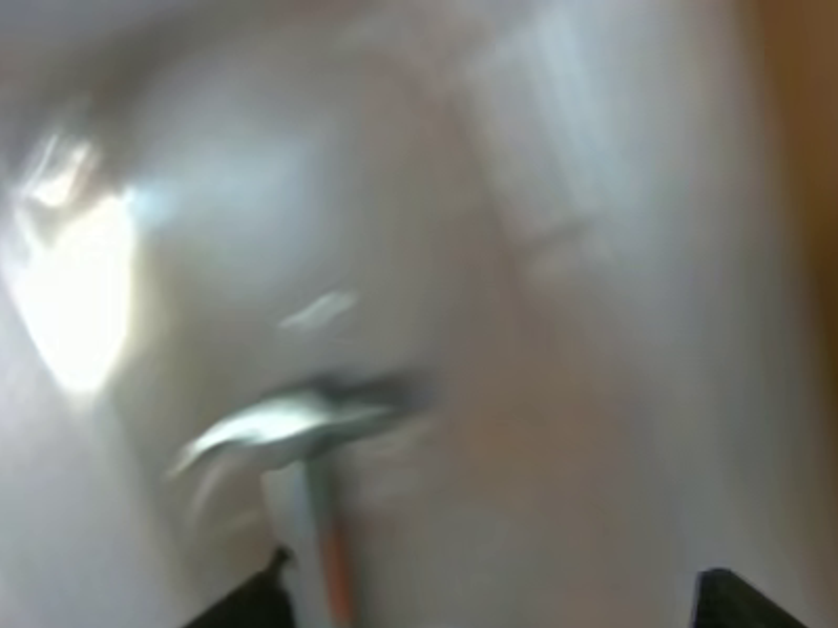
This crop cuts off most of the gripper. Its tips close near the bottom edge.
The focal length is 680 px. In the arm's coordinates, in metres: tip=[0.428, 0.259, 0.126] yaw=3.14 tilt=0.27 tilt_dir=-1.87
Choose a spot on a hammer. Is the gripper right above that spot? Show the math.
Hammer: at (324, 410)
Going straight down, the gripper lands at: (458, 410)
Offset right in the image ≈ -0.045 m
Offset up in the image ≈ 0.001 m
Image right, in the arm's axes = (cos(yaw), sin(yaw)) = (cos(3.14), sin(3.14)) = (-1.000, 0.002)
Image up, in the arm's axes = (-sin(yaw), cos(yaw)) = (-0.002, -1.000)
Move = offset right × image right + offset up × image up = -0.045 × (-1.000, 0.002) + 0.001 × (-0.002, -1.000) = (0.045, -0.001) m
New position = tip + move = (0.428, 0.259) + (0.045, -0.001) = (0.473, 0.258) m
Distance to move = √(0.045² + (-0.001)²) = 0.045 m
Lined up (within 0.02 m)? 0.045 ≥ 0.02, so no
